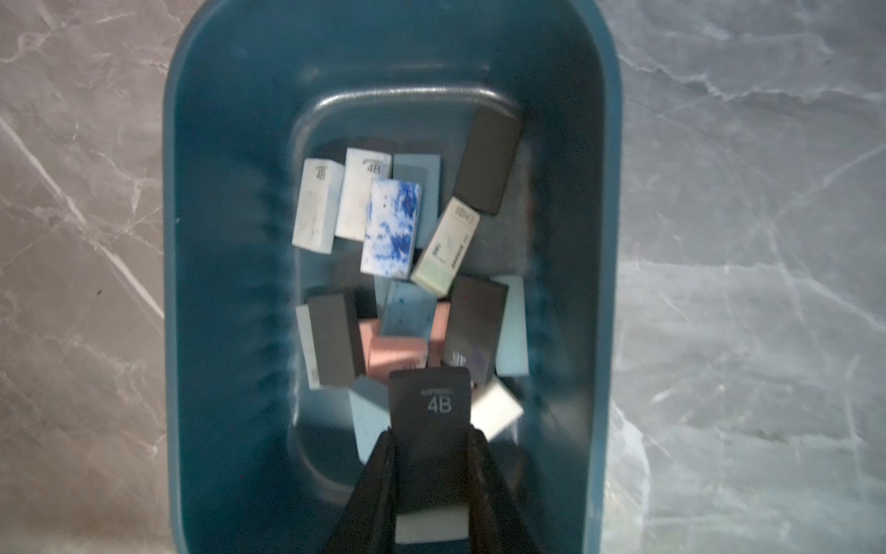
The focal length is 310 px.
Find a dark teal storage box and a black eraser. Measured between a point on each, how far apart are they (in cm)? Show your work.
Dark teal storage box: at (296, 79), depth ≈ 15.3 cm
Black eraser: at (493, 137), depth ≈ 15.3 cm
Offset in the image plane ≈ 10.1 cm
Depth offset = 15.3 − 15.3 = 0.0 cm
Total distance = √(offset in the image plane² + depth offset²) = √(10.1² + 0.0²) = 10.1 cm
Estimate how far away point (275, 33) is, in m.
0.129
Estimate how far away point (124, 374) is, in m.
0.204
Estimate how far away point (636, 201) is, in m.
0.158
